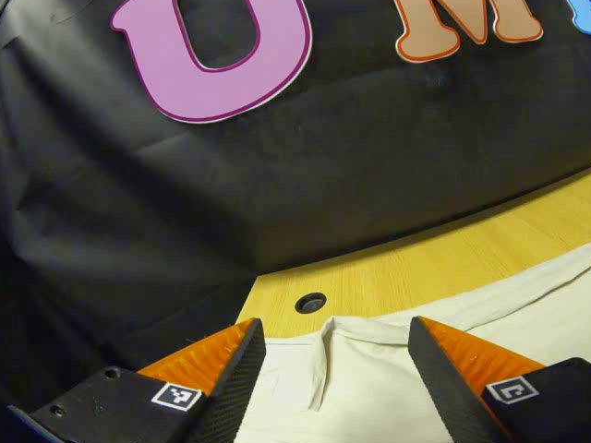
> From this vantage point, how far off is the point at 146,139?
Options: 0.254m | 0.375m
0.375m
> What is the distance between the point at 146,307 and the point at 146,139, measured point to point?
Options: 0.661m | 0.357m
0.357m
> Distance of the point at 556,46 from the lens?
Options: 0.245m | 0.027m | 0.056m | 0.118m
0.245m
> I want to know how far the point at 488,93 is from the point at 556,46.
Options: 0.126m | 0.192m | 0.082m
0.192m
